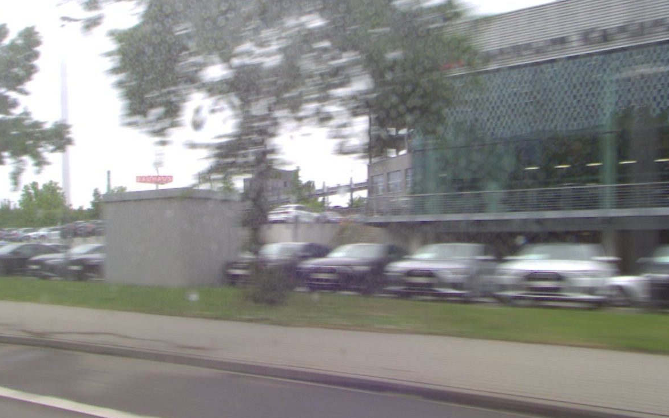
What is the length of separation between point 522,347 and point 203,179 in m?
7.12

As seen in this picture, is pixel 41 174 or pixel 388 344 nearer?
pixel 388 344

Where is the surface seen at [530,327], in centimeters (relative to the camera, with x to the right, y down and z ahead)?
(280, 164, 817)

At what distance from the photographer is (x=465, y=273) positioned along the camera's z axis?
1235cm

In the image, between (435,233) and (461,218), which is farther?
(435,233)

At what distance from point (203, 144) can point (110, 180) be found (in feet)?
171

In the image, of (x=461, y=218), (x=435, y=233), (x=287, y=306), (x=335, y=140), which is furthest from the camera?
(x=435, y=233)

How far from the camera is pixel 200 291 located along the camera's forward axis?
525 inches

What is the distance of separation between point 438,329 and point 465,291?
3981 mm

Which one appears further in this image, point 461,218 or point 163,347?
point 461,218

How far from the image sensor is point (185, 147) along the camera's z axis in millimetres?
11413

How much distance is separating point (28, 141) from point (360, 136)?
718 inches

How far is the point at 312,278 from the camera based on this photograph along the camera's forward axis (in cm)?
1393

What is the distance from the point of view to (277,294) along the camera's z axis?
1124 centimetres

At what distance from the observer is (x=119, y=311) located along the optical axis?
37.6ft

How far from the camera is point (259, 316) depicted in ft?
32.3

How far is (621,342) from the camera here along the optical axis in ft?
23.8

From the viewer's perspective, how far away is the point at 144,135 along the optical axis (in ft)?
32.6

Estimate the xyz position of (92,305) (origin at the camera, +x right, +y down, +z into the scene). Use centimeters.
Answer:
(-545, 207, 1219)

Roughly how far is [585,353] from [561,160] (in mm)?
37652

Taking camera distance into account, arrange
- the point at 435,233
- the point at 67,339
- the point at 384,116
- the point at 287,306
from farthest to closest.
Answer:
the point at 435,233
the point at 287,306
the point at 384,116
the point at 67,339

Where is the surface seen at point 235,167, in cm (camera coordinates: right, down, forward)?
(-214, -85, 1205)

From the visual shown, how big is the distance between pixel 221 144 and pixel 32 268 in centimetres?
1255
